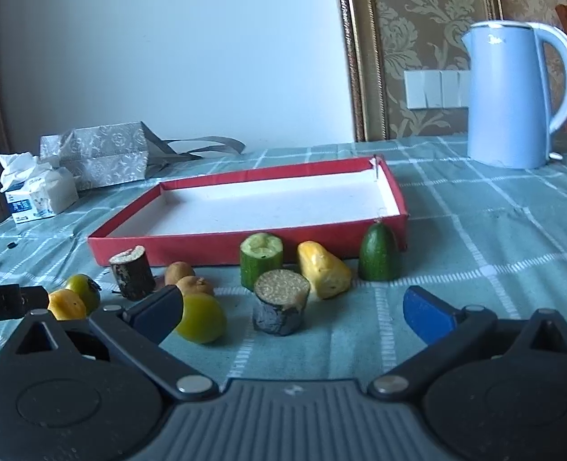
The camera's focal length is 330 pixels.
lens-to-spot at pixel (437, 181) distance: 0.415 m.
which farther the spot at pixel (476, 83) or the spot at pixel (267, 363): The spot at pixel (476, 83).
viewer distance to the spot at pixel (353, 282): 0.252 m.
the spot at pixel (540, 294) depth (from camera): 0.189 m.
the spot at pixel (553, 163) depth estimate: 0.418 m.
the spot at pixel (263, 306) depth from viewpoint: 0.203 m.
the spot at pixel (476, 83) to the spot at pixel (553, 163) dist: 0.191 m.
